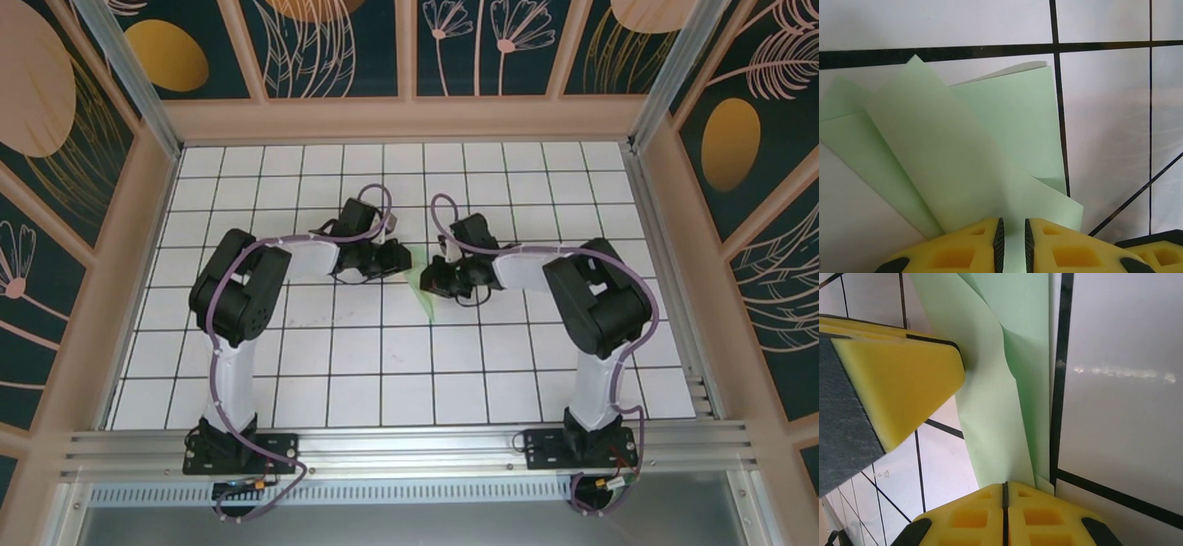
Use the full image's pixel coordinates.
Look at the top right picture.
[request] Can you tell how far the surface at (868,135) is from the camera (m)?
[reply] It's roughly 0.066 m from the lens.
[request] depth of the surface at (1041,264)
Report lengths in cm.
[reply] It's 6.1 cm away.
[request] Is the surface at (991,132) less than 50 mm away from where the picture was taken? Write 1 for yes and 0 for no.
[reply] 0
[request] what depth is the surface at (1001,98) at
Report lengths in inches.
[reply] Maybe 3.6 in.
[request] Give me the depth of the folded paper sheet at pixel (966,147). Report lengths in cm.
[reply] I'd say 8.3 cm.
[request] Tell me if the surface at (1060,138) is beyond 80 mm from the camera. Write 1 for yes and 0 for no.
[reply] 1
